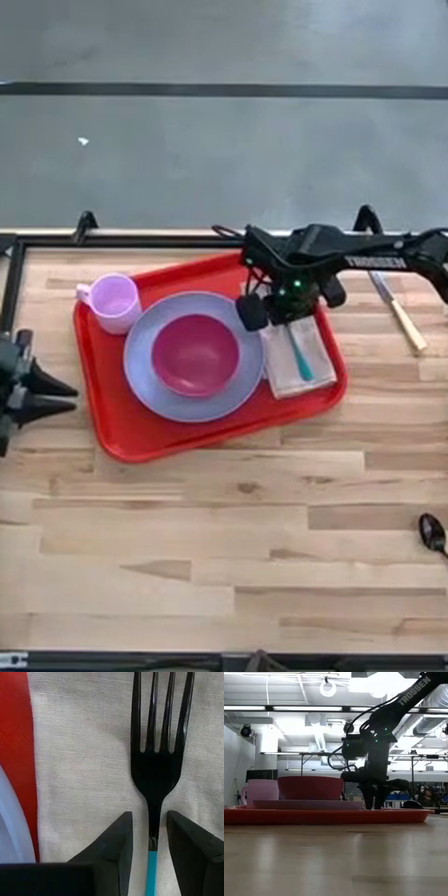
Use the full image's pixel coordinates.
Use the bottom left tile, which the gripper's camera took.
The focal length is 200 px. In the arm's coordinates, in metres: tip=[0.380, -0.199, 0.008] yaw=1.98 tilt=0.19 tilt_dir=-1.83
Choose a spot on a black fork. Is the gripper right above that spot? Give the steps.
Black fork: pixel (157, 765)
Going straight down, the gripper lands at: (150, 817)
Gap right in the image ≈ 0.003 m
Gap up in the image ≈ 0.029 m
Image right, in the arm's axes = (cos(yaw), sin(yaw)) = (cos(1.98), sin(1.98)) = (-0.398, 0.917)
Image up, in the arm's axes = (-sin(yaw), cos(yaw)) = (-0.917, -0.398)
Move = gap right × image right + gap up × image up = 0.003 × (-0.398, 0.917) + 0.029 × (-0.917, -0.398) = (-0.028, -0.009) m
Target = tip + move = (0.380, -0.199) + (-0.028, -0.009) = (0.352, -0.208) m
Length of the move = √((-0.028)² + (-0.009)²) = 0.029 m
Lined up (within 0.02 m)? 0.029 ≥ 0.02, so no
